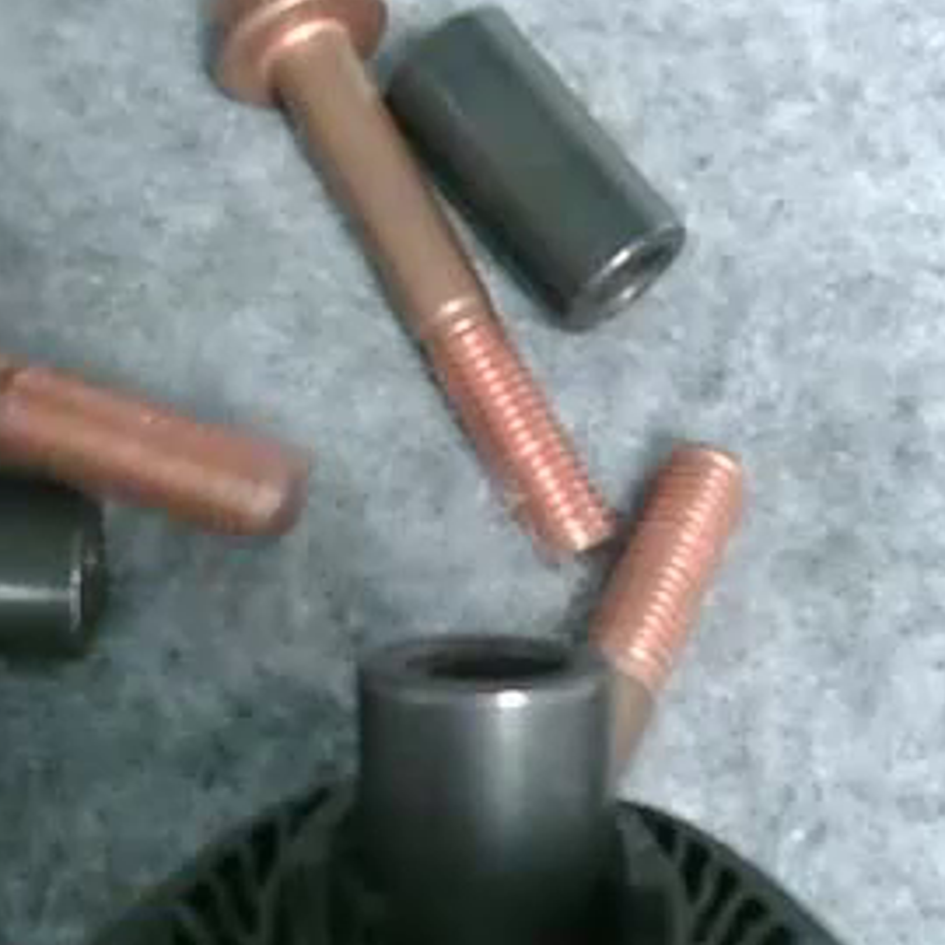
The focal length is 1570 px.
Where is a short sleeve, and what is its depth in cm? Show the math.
Pixel: (533, 162)
Edges: (412, 32), (637, 296)
Span in the image = √((637 − 412)² + (296 − 32)²) = 347 px
Physical span ≈ 3.7 cm
Distance = focal length × physical span / span in the image = 1570 × 3.7 / 347 = 16.7 cm
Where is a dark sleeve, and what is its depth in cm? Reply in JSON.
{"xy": [481, 922], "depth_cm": 11.2}
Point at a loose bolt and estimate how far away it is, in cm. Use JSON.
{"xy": [411, 260], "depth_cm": 16.7}
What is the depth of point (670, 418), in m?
0.175
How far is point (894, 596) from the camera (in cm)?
17.3
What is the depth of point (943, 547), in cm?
17.6
